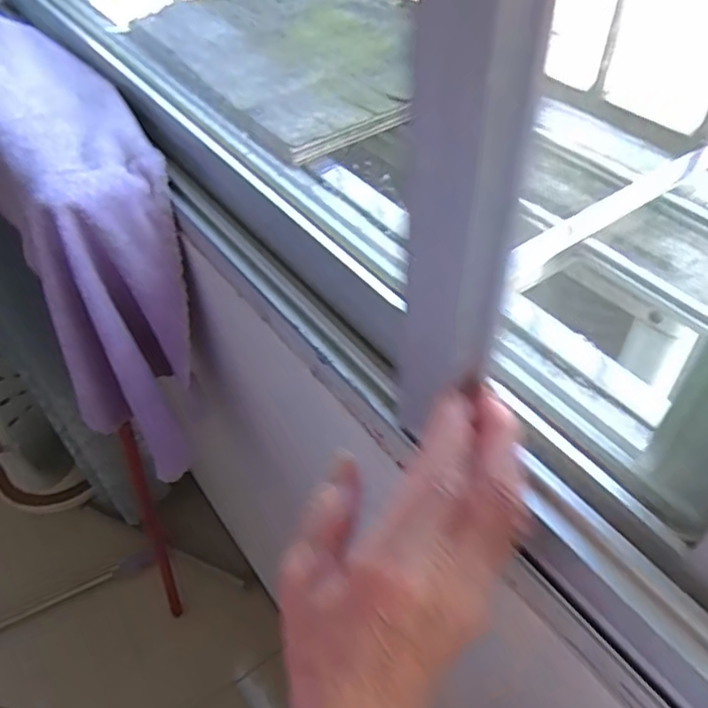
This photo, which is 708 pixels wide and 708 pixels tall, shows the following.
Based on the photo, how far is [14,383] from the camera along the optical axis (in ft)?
3.911

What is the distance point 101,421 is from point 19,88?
1.030 feet

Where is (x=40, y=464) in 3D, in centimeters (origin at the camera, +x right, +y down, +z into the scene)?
(-65.1, 22.9, 129.5)

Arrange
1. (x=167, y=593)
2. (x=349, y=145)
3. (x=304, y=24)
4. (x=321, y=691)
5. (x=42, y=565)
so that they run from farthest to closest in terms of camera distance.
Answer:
(x=42, y=565), (x=167, y=593), (x=304, y=24), (x=349, y=145), (x=321, y=691)

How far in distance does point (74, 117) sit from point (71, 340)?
0.189 m

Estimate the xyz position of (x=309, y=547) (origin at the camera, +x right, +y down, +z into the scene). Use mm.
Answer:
(-18, 77, 249)

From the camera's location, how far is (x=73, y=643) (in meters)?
1.277

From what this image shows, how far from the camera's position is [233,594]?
1.319 meters

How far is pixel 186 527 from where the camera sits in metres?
1.391

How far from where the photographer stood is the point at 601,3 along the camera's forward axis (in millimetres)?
547

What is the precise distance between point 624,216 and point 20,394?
3.703 ft

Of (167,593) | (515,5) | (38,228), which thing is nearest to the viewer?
(515,5)

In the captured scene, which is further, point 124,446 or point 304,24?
point 124,446

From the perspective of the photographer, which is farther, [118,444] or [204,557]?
[204,557]

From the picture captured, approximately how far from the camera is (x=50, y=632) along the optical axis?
1.280m

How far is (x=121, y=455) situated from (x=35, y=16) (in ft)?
2.416

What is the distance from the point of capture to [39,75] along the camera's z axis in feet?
1.855

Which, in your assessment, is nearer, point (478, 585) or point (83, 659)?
point (478, 585)

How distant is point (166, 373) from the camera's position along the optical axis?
2.172 ft

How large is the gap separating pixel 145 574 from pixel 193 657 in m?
0.201

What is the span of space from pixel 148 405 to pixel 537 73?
1.595 ft

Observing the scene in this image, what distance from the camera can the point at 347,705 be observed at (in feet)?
0.760

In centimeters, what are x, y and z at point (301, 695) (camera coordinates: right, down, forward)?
(-2.0, 12.6, 23.1)
